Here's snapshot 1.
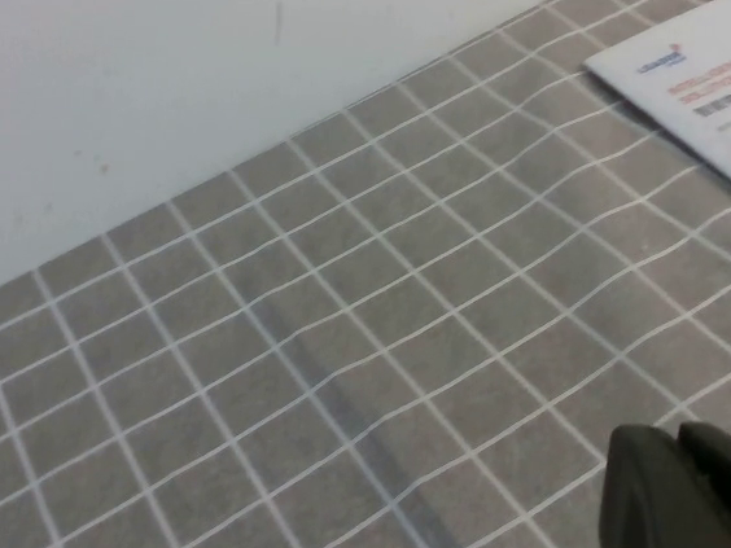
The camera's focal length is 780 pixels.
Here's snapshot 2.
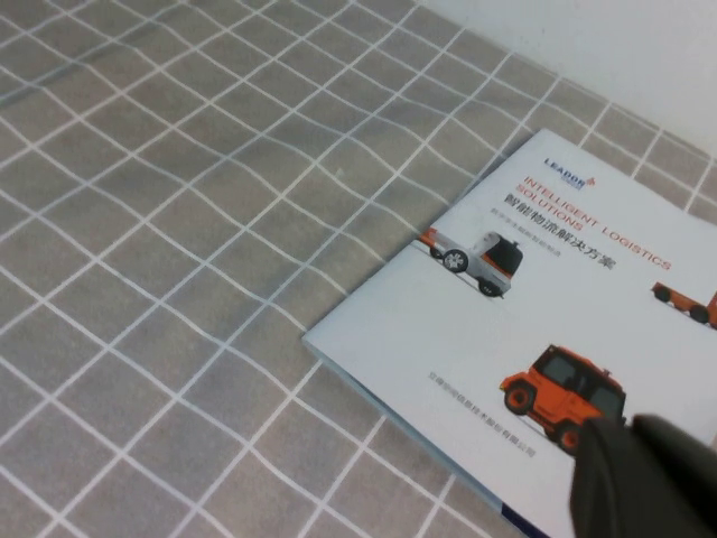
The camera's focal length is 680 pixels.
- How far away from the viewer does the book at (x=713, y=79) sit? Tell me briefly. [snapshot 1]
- 54 cm, roughly.
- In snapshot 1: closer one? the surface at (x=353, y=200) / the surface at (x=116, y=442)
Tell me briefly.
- The surface at (x=116, y=442) is in front.
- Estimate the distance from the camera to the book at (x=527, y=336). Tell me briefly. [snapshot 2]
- Estimated at 43 cm.
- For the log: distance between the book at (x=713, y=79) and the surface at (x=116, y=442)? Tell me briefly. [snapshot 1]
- approx 45 cm
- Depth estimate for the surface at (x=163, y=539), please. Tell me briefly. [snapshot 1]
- The surface at (x=163, y=539) sits about 39 cm away.
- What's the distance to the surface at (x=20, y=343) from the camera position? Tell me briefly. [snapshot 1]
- The surface at (x=20, y=343) sits about 49 cm away.
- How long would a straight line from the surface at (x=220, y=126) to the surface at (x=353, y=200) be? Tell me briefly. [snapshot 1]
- I'd say 11 cm.
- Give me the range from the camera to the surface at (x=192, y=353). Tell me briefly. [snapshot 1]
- About 46 cm from the camera.
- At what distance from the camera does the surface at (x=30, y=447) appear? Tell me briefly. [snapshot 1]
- Roughly 43 cm from the viewpoint.
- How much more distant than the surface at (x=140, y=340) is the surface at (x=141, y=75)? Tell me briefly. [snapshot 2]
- That's about 13 cm.
